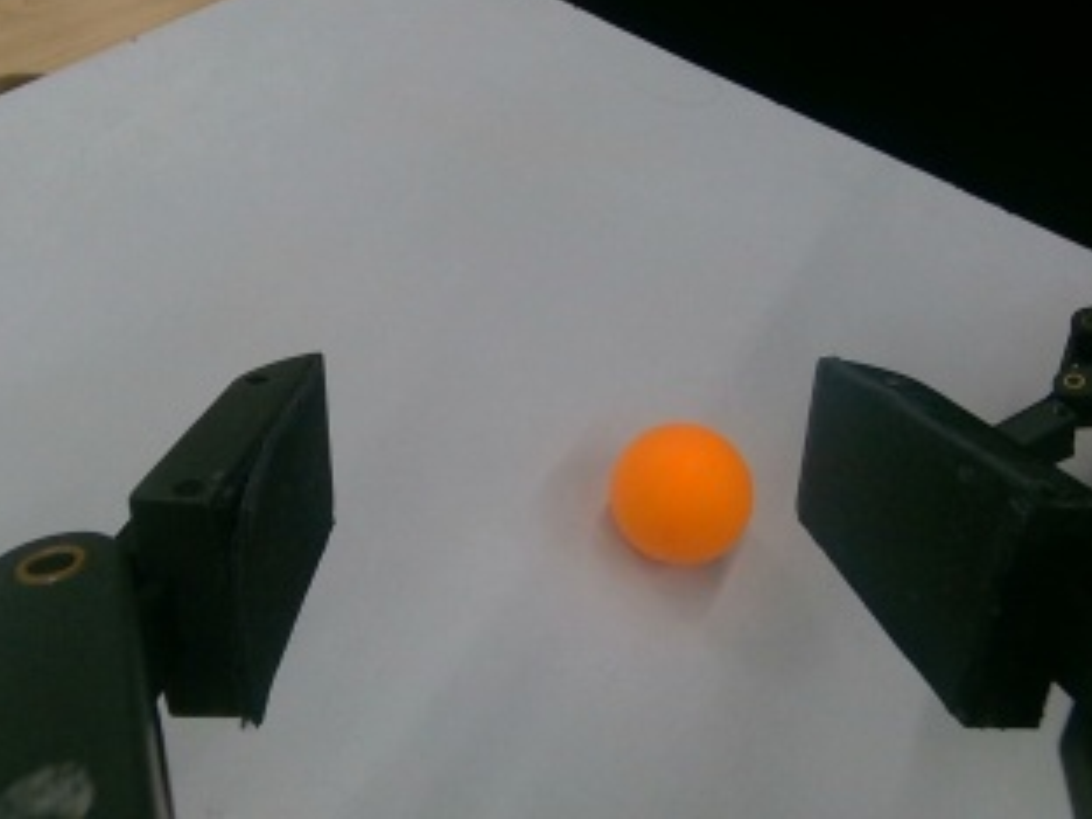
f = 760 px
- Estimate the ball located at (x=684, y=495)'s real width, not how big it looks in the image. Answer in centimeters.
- around 3.8 centimeters
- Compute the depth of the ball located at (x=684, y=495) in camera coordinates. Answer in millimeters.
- around 202 millimeters
